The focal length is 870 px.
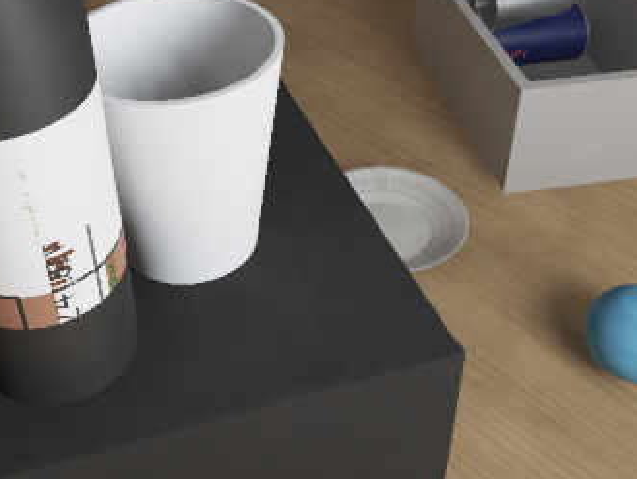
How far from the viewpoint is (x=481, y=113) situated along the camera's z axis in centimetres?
90.7

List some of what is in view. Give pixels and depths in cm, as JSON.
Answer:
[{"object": "cup", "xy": [192, 142], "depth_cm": 29.4}]

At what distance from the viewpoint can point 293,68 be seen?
1055 mm

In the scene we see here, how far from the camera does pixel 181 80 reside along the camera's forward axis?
36.1 cm

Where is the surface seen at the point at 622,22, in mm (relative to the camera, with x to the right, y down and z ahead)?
(329, -240, 983)

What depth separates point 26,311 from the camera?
0.274 metres

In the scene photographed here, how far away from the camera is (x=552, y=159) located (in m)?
0.866

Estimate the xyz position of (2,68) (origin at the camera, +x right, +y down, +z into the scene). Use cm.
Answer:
(-8.3, -4.4, 21.7)

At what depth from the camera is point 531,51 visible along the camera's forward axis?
101.6 centimetres

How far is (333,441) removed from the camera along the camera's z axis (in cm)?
33.8

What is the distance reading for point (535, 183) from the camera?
882 mm
